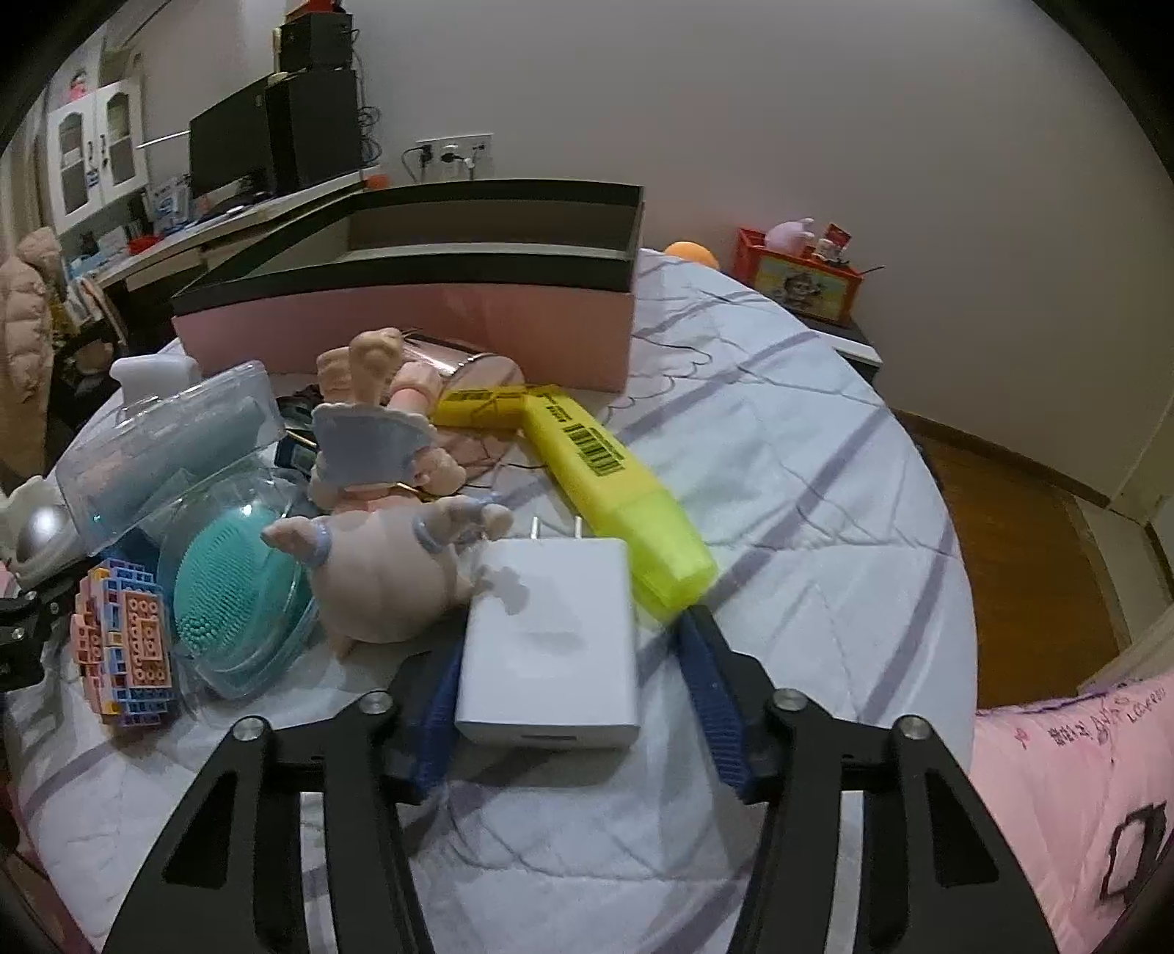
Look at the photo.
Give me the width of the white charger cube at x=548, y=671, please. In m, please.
The white charger cube at x=548, y=671: about 0.038 m.
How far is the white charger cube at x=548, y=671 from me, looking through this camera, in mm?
That's 92 mm.
